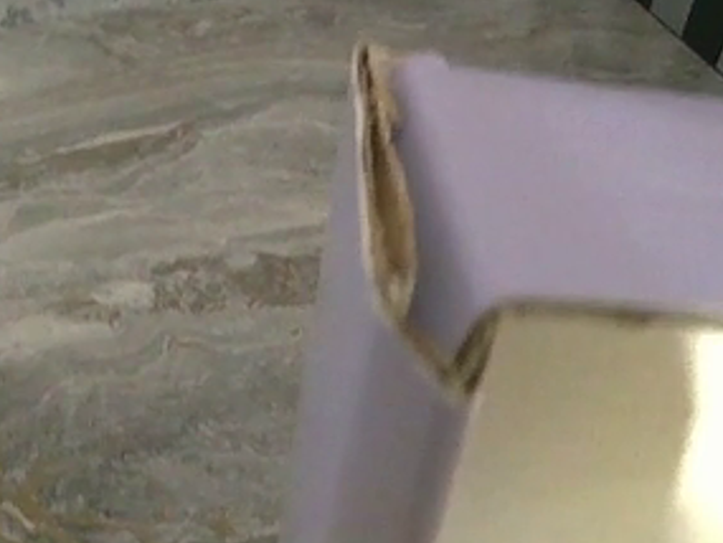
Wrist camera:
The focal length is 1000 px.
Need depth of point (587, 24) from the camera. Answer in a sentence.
The z-distance from the camera to point (587, 24) is 21.3 inches.
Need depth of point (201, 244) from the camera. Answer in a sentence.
The z-distance from the camera to point (201, 244) is 12.0 inches.
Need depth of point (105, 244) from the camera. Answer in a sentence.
The z-distance from the camera to point (105, 244) is 11.7 inches.
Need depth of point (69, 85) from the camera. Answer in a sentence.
The z-distance from the camera to point (69, 85) is 15.0 inches.
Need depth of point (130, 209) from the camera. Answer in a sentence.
The z-distance from the camera to point (130, 209) is 12.4 inches.
